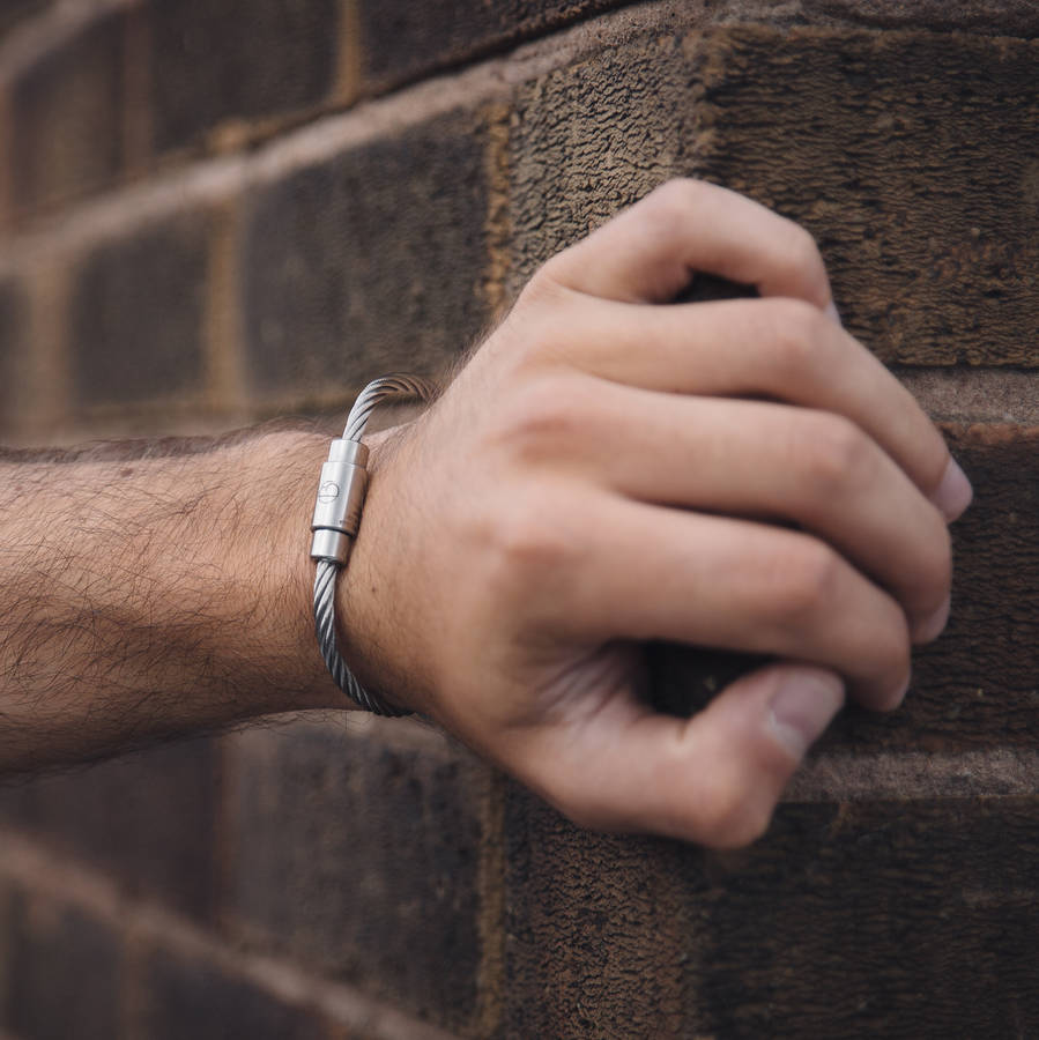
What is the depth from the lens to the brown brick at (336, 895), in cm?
54.4
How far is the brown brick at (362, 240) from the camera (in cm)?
54.2
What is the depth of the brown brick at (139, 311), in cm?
67.5
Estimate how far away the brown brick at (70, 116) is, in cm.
75.2
